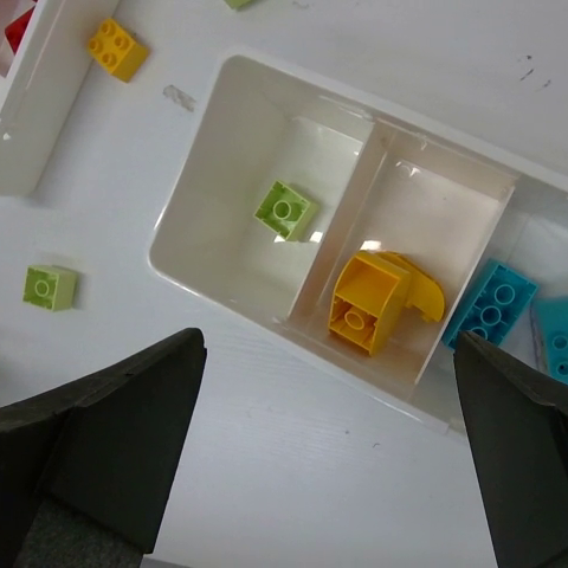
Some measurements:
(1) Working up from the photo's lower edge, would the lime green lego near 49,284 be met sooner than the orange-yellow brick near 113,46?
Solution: Yes
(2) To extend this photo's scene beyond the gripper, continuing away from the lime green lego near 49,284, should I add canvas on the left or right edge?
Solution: Right
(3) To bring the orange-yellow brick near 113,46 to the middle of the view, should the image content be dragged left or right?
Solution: Right
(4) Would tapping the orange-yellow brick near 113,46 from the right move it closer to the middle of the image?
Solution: No
